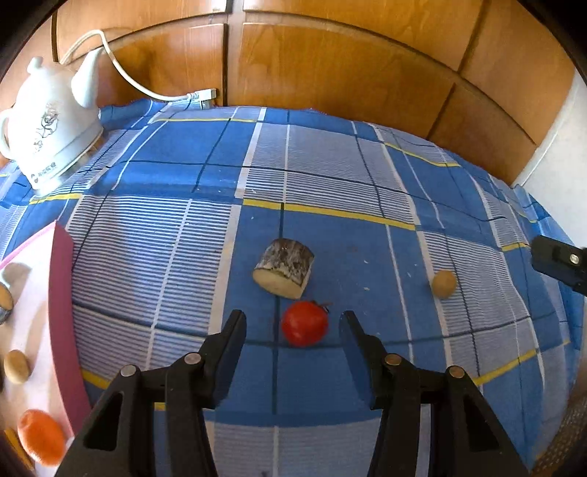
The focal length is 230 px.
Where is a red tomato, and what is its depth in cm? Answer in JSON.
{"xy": [304, 321], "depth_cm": 11.6}
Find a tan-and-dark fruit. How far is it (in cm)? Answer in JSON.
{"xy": [445, 279], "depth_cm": 15.1}
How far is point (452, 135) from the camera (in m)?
0.325
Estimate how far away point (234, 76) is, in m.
0.262
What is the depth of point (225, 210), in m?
0.171
